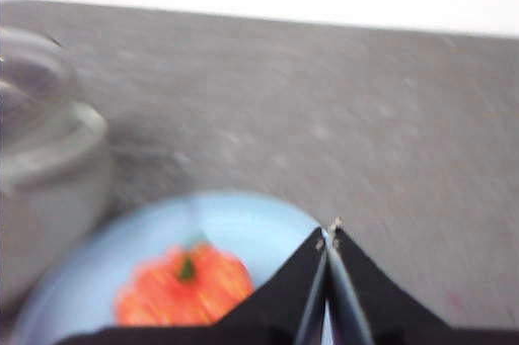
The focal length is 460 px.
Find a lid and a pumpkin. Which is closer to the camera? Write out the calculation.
Lid: pixel (32, 68), depth ≈ 37.2 cm
Pumpkin: pixel (189, 287), depth ≈ 25.9 cm
Comparison: 25.9 < 37.2
Closer to the camera: pumpkin
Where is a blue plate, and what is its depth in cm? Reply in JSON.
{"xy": [261, 228], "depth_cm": 36.2}
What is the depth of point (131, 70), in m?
0.63
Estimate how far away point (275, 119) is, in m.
0.51
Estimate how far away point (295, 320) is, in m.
0.08
